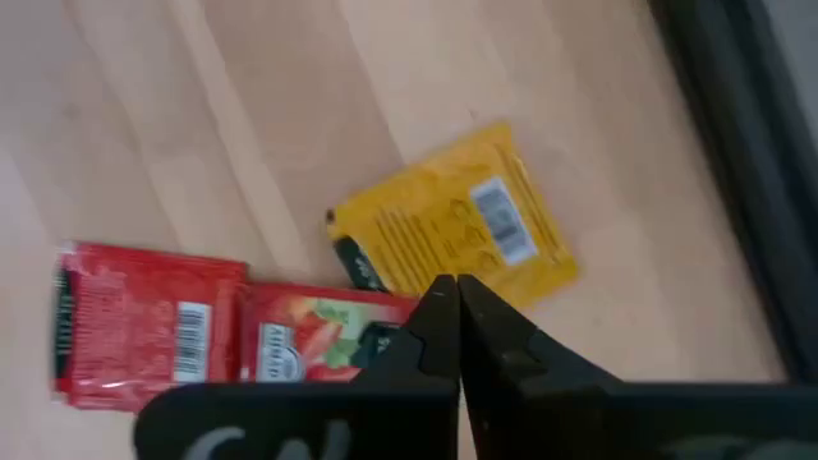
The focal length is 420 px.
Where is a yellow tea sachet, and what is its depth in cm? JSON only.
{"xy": [455, 230], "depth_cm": 14.7}
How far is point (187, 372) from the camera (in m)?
0.160
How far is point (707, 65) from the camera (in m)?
0.133
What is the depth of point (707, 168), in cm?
14.3
